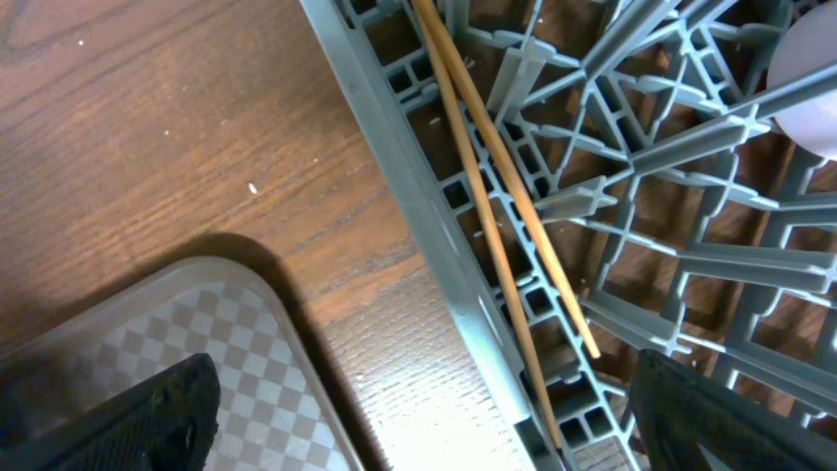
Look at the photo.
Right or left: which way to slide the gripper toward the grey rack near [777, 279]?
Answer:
Right, no doubt.
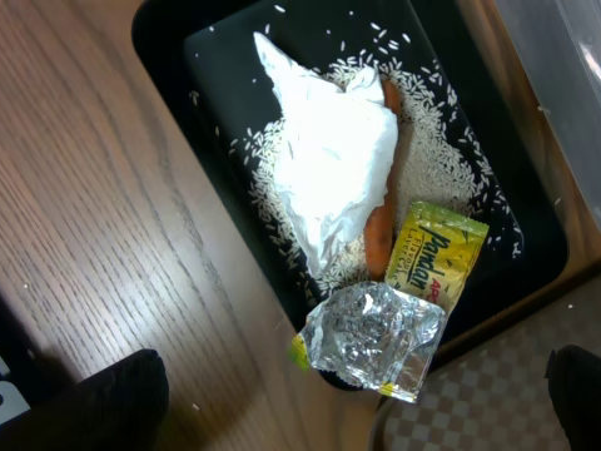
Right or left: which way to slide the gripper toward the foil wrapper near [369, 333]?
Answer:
Right, no doubt.
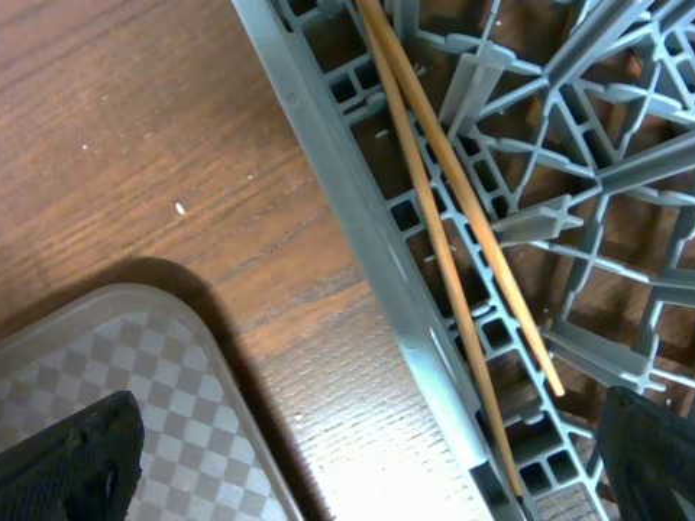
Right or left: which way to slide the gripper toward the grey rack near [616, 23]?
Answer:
Right, no doubt.
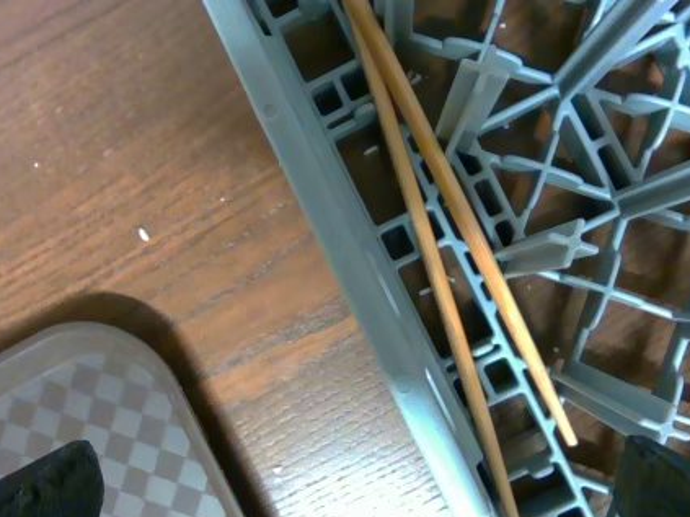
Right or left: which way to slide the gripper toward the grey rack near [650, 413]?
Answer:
Right, no doubt.
